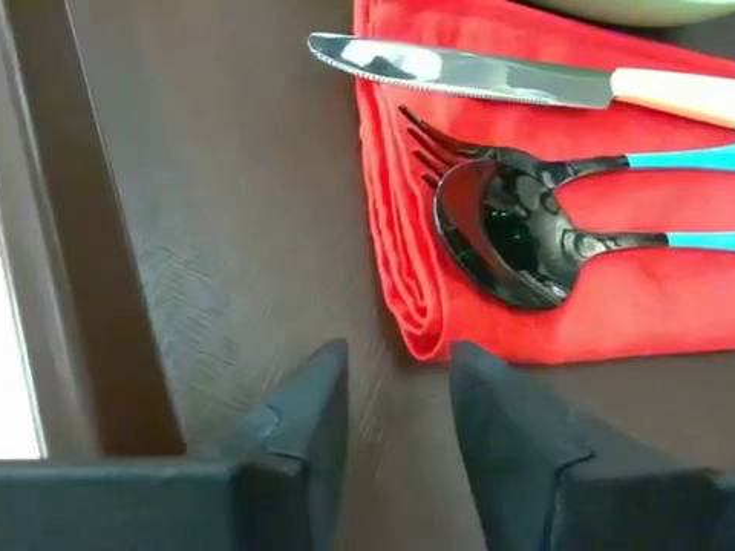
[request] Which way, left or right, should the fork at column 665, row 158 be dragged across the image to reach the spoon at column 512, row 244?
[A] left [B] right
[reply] [A] left
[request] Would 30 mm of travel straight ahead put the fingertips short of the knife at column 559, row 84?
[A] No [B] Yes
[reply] [B] Yes
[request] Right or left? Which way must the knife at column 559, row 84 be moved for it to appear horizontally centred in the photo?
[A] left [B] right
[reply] [A] left
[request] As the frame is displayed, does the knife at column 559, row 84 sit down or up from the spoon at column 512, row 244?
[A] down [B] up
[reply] [B] up
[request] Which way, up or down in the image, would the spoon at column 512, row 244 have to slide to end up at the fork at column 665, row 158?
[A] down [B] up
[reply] [B] up
